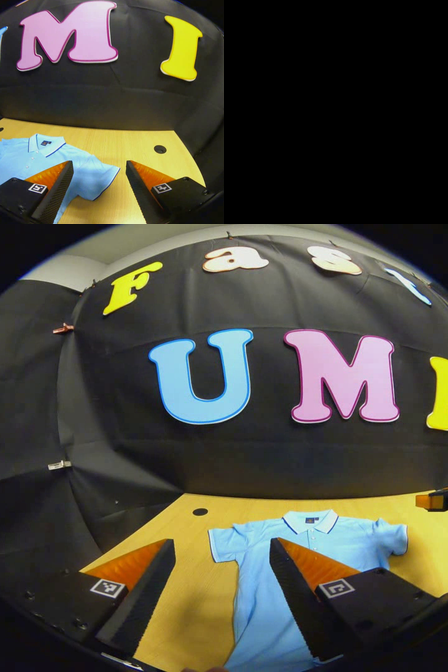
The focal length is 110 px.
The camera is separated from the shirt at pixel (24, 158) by 255mm.
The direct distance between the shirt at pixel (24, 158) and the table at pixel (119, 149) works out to 356mm.
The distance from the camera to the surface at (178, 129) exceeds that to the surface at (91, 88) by 136mm.
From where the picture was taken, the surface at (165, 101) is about 377mm away.
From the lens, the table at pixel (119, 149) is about 374mm away.
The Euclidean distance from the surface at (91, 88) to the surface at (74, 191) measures 355mm.
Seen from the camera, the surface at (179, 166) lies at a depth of 272mm.
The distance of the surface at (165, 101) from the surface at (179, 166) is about 279mm.
